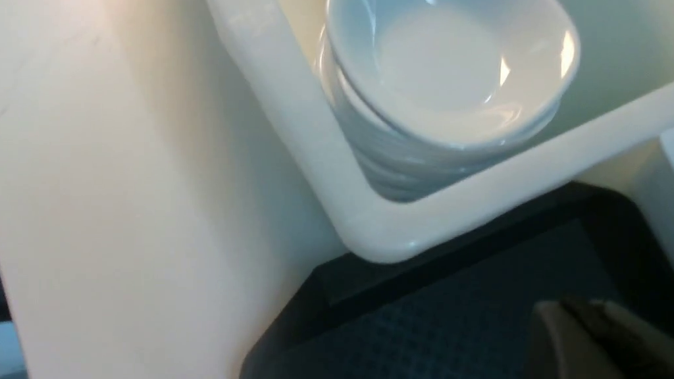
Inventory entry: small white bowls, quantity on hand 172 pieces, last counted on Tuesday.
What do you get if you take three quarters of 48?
Thirty-six
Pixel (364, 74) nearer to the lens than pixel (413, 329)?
Yep.
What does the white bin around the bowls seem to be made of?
Probably plastic
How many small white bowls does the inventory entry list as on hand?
The entry lists 172 pieces on hand.
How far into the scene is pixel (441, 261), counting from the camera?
40.8 centimetres.
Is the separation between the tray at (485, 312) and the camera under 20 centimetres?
Nope.
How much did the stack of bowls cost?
Can't tell from the photo
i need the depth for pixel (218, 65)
44.9 centimetres.
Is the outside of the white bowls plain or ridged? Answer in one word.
Ridged
